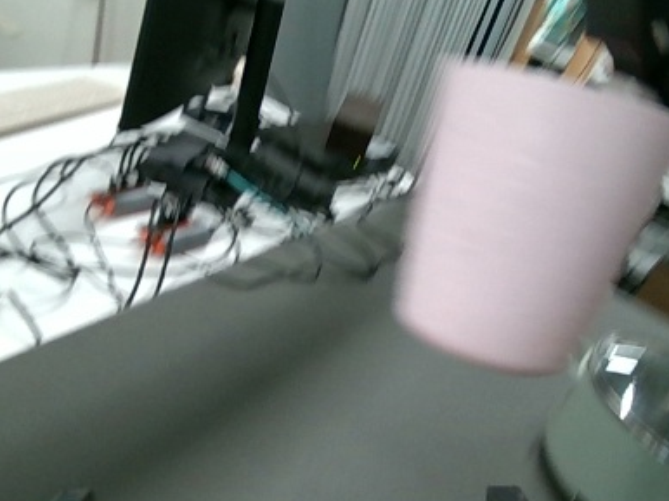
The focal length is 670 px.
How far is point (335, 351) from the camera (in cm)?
85.7
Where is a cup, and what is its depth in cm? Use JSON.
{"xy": [522, 227], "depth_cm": 22.1}
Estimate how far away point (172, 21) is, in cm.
85.3
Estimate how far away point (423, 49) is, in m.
2.448
